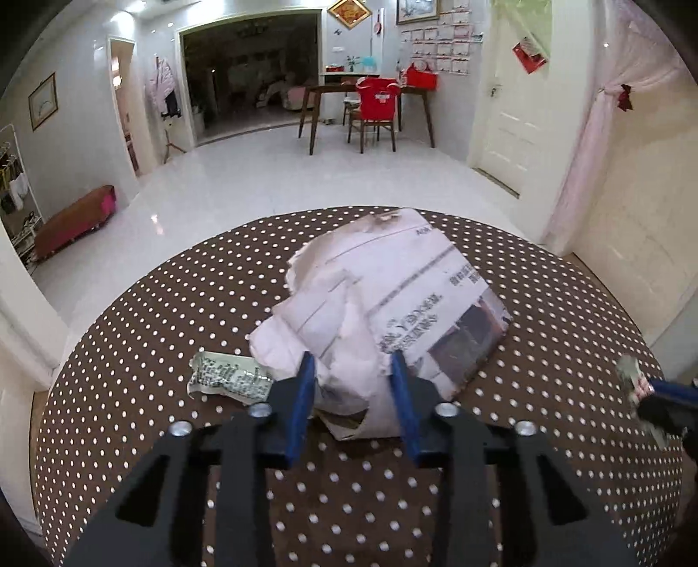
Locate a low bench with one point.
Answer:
(74,222)

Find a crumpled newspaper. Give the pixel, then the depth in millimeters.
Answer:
(392, 296), 125 millimeters

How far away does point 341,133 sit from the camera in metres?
3.117

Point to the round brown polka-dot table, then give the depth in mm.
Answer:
(174, 305), 166 mm

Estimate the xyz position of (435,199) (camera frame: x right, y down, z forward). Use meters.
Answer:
(0.610, -0.671, 1.801)

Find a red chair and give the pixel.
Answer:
(375, 109)

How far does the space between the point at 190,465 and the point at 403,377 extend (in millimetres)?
77

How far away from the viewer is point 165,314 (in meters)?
0.161

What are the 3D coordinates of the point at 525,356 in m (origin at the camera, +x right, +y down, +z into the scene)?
(0.111, 0.041, 0.141)

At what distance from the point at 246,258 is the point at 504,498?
8.37 inches

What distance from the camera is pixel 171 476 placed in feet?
0.143

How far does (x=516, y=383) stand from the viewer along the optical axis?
130 mm

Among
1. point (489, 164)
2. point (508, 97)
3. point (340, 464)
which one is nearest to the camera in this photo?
point (340, 464)

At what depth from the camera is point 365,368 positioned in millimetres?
105

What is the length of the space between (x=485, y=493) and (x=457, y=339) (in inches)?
3.57

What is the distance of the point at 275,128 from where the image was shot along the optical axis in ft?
11.658

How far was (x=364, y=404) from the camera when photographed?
3.98 inches

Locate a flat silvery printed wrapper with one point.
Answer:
(227,379)

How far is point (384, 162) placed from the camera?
2310 mm

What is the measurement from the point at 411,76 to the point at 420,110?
19.63 inches

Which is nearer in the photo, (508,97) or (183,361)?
(183,361)

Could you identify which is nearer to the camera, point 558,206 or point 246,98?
point 558,206
